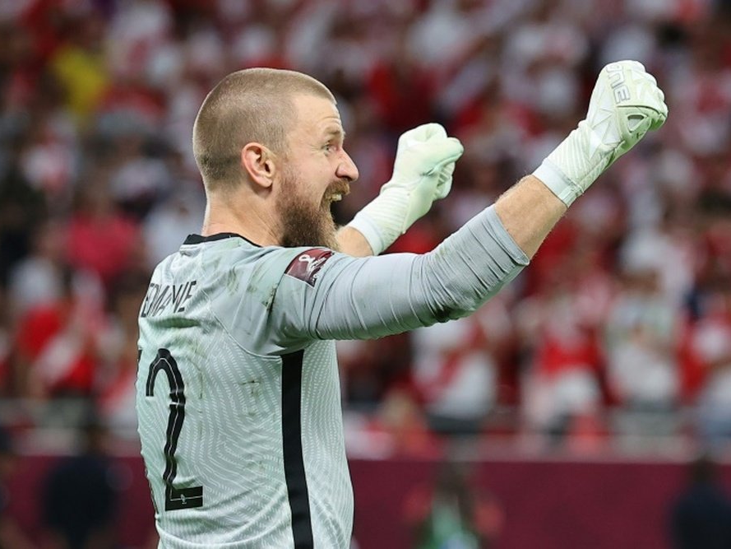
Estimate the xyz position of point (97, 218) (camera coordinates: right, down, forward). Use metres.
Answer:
(-2.20, -0.46, 24.56)

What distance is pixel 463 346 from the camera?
824 inches

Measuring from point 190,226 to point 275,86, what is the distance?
17339 millimetres

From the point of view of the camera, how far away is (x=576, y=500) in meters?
20.6

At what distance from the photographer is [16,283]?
24158 millimetres

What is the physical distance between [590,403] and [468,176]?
490 cm

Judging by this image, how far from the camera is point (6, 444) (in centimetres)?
2128

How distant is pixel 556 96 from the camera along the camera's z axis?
82.2 feet

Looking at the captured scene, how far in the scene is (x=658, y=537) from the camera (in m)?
20.4

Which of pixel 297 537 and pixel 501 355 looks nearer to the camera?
pixel 297 537

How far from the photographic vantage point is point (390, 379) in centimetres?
2187

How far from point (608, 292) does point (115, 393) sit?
11.8 feet

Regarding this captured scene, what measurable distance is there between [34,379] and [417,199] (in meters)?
14.3

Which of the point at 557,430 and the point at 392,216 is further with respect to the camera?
the point at 557,430

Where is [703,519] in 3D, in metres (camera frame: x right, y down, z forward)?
(2.16, 1.56, 19.12)

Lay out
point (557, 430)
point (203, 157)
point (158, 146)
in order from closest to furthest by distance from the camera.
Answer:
point (203, 157)
point (557, 430)
point (158, 146)

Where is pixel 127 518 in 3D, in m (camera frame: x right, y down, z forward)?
(-1.72, 1.77, 21.72)

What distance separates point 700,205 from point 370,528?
133 inches

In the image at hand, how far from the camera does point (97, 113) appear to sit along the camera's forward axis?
2708 centimetres

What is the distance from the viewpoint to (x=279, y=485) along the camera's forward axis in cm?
609

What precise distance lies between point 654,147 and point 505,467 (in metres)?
4.22

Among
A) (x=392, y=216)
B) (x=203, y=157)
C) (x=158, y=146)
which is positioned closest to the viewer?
(x=203, y=157)

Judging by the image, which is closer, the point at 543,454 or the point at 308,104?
the point at 308,104
